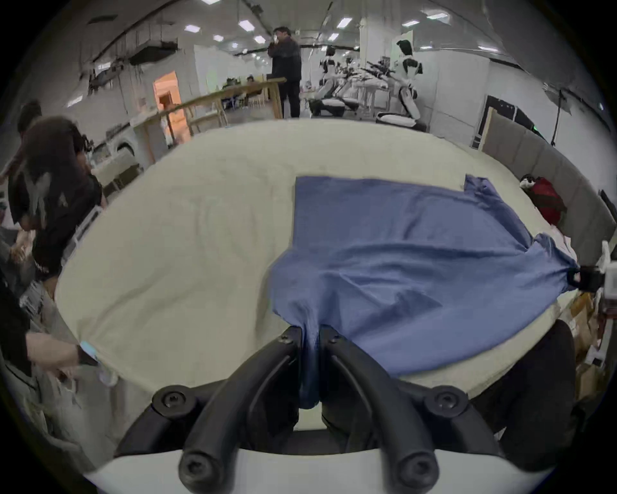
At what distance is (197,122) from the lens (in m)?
2.033

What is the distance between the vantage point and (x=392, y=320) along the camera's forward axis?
151 millimetres

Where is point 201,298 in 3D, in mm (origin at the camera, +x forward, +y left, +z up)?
(183, 125, -58)

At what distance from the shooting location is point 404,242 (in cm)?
20.5

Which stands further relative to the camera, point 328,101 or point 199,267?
point 328,101

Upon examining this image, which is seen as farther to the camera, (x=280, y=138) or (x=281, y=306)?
(x=280, y=138)

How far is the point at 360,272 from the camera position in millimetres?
185

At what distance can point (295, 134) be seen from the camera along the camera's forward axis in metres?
0.613

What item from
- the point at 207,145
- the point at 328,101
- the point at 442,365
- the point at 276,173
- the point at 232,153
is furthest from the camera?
the point at 328,101

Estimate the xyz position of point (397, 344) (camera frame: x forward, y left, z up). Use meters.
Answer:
(0.135, -0.078, -0.086)

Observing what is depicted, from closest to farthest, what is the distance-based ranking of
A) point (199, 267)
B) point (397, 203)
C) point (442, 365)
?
point (442, 365)
point (199, 267)
point (397, 203)

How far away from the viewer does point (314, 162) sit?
409 millimetres

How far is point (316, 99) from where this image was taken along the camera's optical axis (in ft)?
9.150

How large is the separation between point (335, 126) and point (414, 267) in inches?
31.35

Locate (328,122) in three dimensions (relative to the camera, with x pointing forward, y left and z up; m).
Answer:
(0.802, -0.100, 0.652)

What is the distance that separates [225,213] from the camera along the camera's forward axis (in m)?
0.284

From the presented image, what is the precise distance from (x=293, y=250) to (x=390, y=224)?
0.449ft

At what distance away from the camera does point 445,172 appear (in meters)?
0.421

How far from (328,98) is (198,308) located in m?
4.121

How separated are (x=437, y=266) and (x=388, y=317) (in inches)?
3.86

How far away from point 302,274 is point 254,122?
105.8 centimetres

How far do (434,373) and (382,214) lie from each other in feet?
0.702

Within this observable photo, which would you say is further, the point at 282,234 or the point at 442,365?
the point at 282,234
